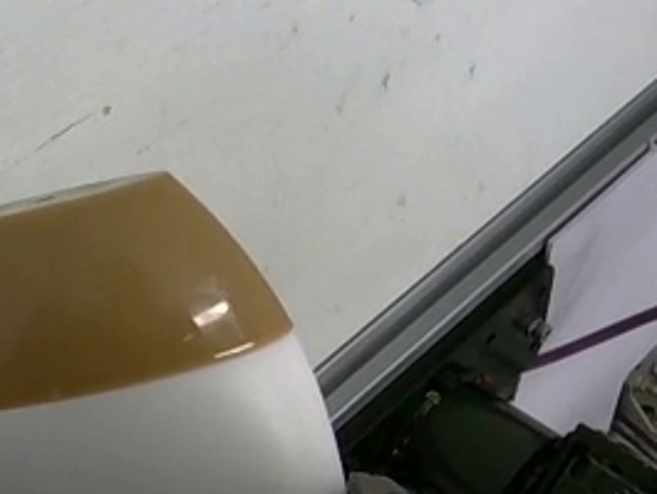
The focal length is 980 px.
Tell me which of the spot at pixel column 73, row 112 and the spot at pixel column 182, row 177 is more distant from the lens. the spot at pixel column 182, row 177
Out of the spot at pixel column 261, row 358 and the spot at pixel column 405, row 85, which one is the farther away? the spot at pixel column 405, row 85
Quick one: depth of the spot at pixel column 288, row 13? about 27.9 centimeters
